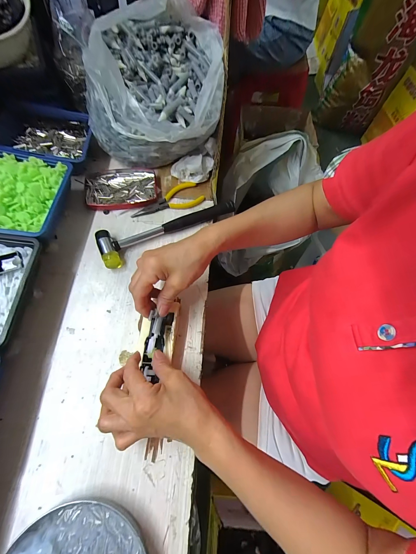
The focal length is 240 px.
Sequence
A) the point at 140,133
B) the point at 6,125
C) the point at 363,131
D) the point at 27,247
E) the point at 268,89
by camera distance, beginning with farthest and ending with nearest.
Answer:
1. the point at 363,131
2. the point at 268,89
3. the point at 6,125
4. the point at 140,133
5. the point at 27,247

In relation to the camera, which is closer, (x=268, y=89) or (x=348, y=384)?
(x=348, y=384)

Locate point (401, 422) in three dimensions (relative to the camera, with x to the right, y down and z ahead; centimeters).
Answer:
(13.1, 9.9, 15.6)

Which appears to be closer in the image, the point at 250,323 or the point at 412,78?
the point at 250,323

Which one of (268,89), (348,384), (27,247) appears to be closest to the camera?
(348,384)

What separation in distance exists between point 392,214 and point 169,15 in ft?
1.552

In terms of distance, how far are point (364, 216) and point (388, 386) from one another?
0.139 m

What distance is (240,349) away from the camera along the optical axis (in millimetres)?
481

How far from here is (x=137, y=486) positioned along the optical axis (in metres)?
0.262

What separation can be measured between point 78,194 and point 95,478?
41.5 cm

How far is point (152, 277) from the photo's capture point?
25.5 cm

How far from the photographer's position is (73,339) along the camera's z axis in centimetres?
32.4

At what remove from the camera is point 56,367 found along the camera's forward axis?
0.309 m

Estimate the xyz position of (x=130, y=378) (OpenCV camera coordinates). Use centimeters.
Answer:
(-7.7, 10.1, 23.8)

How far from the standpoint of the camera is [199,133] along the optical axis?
371 mm

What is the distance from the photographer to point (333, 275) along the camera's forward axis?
234 millimetres

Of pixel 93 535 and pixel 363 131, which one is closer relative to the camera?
pixel 93 535

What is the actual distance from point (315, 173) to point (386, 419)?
67.5cm

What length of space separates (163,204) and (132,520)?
419 mm

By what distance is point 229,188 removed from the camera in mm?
600

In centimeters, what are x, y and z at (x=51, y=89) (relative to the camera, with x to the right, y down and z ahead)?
(-28.0, -33.7, 43.2)

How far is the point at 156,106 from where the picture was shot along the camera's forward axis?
354 mm

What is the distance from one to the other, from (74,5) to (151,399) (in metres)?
0.663
